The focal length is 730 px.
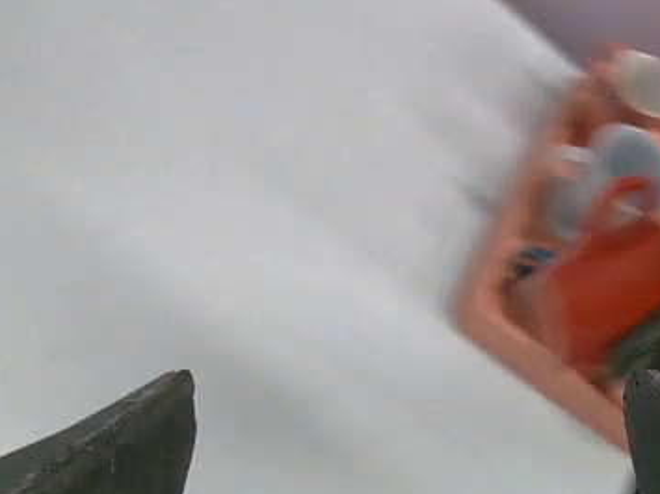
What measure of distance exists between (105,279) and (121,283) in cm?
1.1

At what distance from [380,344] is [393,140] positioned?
19.0 centimetres

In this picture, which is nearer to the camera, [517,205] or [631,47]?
[517,205]

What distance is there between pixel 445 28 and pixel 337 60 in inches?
5.16

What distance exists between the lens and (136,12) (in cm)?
62.0

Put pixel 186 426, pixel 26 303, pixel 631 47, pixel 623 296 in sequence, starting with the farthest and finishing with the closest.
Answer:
pixel 631 47, pixel 26 303, pixel 623 296, pixel 186 426

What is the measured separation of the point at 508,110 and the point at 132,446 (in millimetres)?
648

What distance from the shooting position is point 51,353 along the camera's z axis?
1.623 ft

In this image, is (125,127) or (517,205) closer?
(125,127)

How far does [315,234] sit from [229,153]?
93 mm

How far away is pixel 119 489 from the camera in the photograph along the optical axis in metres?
0.11

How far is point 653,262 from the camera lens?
0.26 m

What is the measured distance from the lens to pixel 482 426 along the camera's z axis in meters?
0.57

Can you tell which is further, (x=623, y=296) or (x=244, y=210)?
(x=244, y=210)

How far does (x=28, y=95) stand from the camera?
0.56 metres

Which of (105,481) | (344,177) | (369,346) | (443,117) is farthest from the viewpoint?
(443,117)

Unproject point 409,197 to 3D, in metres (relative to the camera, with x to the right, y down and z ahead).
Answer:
(0.070, -0.042, 0.632)

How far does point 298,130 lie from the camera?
62.3cm

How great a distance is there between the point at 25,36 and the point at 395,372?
0.38 meters

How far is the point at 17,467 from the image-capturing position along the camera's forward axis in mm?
99

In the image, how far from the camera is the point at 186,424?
0.480 ft

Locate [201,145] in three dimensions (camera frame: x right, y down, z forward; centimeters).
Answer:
(-9.8, -7.8, 59.0)

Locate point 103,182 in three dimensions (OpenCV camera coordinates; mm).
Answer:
(-162, -45, 553)
